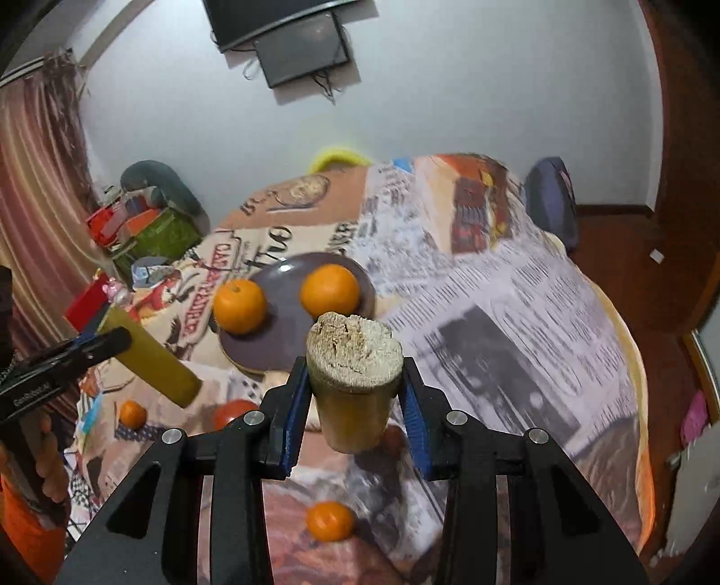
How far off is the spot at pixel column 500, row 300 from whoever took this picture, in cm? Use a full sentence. The estimated depth of the spot at pixel column 500, row 300 from the camera is 26.6 cm.
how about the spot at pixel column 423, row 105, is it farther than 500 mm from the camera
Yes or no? yes
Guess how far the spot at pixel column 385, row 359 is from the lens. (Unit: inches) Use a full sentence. Looking through the camera, the spot at pixel column 385, row 359 is about 4.0 in away.
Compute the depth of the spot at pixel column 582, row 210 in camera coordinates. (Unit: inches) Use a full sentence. The range from the camera to the spot at pixel column 582, row 210 is 46.3 in.
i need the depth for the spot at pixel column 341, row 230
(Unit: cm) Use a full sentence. The range from the camera to the spot at pixel column 341, row 230 is 49.1 cm.
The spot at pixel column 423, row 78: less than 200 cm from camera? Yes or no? yes
